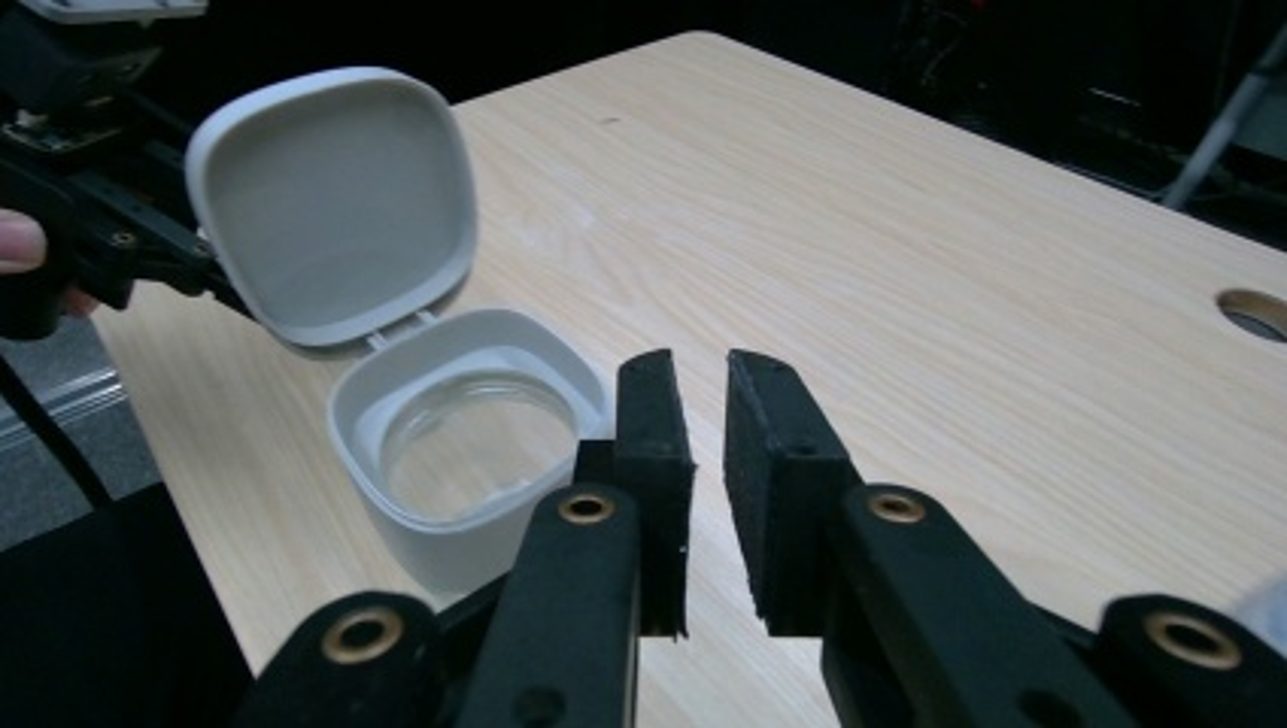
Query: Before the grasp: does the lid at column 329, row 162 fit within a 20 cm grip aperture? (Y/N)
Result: Y
